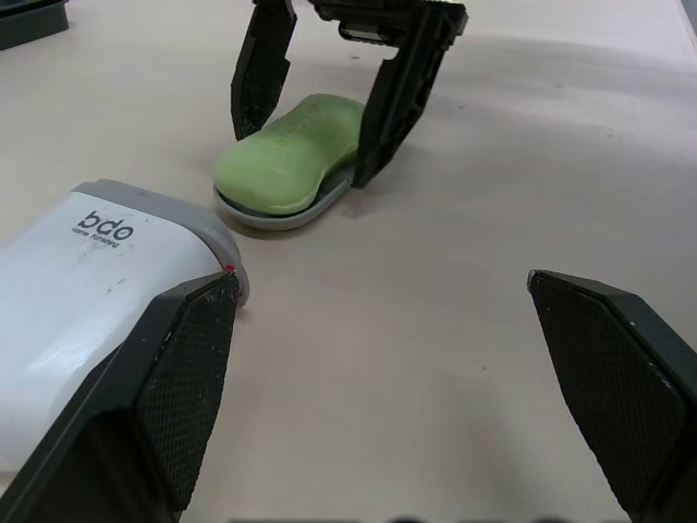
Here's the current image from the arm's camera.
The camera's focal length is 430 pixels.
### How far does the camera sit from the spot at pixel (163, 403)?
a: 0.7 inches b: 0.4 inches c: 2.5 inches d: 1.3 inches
c

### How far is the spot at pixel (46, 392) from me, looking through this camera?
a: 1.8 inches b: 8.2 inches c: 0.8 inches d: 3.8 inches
d

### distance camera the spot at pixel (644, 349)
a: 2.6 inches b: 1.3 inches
a

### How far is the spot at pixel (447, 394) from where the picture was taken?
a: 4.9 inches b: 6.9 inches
a

